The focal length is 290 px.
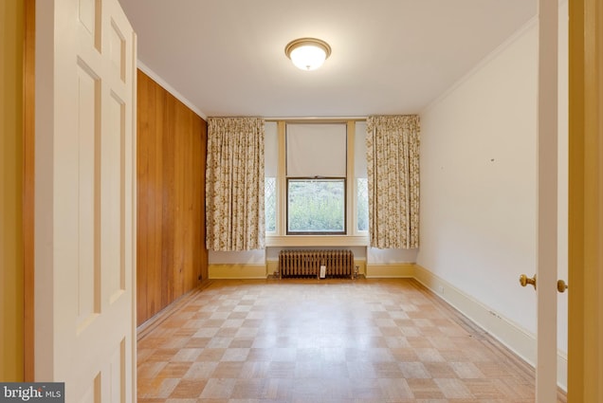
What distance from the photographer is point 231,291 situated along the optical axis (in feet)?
14.5

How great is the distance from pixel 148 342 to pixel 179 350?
388mm

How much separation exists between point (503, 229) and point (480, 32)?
1775mm

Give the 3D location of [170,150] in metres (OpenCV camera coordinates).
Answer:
(-1.70, -0.66, 3.76)

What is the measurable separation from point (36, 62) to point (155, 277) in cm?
316

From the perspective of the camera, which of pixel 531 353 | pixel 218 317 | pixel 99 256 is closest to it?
pixel 99 256

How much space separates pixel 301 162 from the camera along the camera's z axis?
5.22 metres

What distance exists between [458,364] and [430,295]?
1.84m

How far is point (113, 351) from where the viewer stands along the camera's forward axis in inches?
40.5

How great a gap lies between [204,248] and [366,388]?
366 cm

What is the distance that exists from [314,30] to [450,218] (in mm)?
2833

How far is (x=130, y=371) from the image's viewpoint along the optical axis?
1186 millimetres

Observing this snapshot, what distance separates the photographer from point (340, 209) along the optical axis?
5216 mm

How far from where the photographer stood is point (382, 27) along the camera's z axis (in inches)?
95.3

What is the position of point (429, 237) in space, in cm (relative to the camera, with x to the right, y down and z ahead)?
(200, 56, 453)

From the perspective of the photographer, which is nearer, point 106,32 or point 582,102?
point 582,102

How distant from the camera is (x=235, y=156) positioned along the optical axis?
16.4 ft

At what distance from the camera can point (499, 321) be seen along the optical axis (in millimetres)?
2782

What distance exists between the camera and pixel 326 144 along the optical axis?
5.19 meters

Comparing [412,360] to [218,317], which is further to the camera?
[218,317]

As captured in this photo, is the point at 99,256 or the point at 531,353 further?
the point at 531,353

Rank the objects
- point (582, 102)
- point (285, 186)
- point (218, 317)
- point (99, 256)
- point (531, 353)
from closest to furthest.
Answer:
1. point (582, 102)
2. point (99, 256)
3. point (531, 353)
4. point (218, 317)
5. point (285, 186)

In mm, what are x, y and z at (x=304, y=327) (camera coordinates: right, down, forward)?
(36, 1340, 3080)
